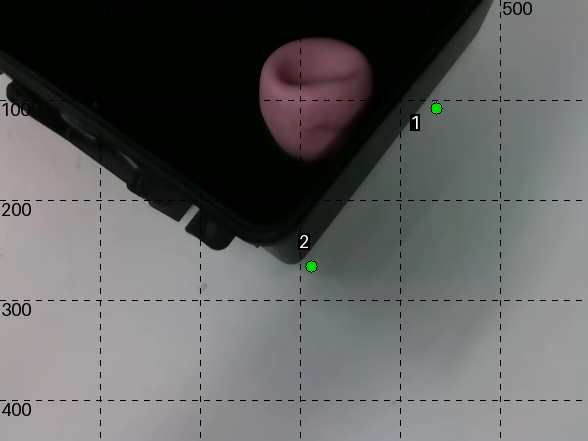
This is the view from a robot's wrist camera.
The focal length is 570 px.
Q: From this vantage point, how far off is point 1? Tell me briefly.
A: About 330 millimeters from the camera.
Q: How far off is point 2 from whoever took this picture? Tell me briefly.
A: 324 millimeters.
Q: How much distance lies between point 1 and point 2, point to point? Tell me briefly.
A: Looks like 116 millimeters.
